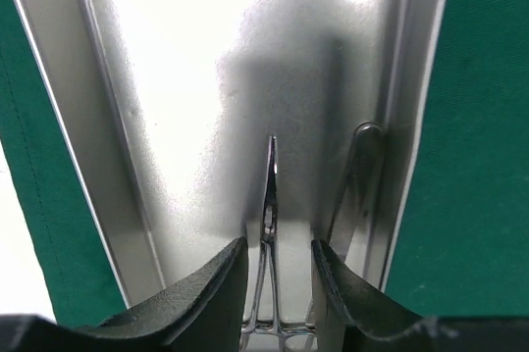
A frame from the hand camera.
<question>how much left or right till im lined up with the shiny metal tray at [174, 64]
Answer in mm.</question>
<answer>Left: 31 millimetres.</answer>
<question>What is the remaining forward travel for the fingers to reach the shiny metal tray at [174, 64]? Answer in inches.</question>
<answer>0.9 inches.</answer>
